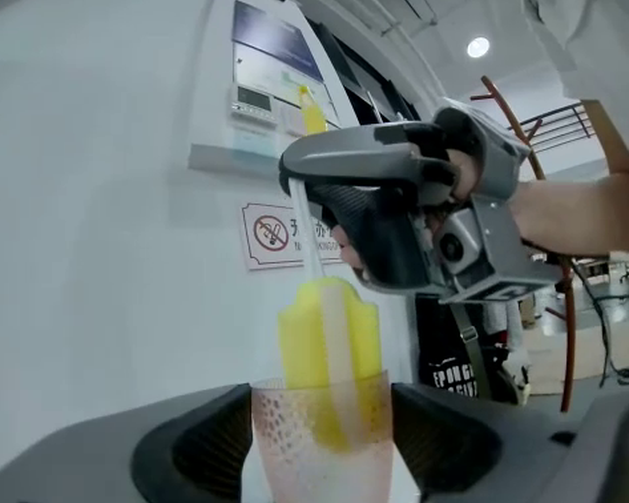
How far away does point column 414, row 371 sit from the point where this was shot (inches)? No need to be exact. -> 17 in
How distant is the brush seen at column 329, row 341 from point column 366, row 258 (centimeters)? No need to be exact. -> 7 cm
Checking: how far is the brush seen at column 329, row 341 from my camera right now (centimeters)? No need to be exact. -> 8 cm
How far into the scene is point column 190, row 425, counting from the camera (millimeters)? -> 37 mm
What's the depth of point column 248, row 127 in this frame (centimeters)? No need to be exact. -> 32 cm
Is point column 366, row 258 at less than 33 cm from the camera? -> yes
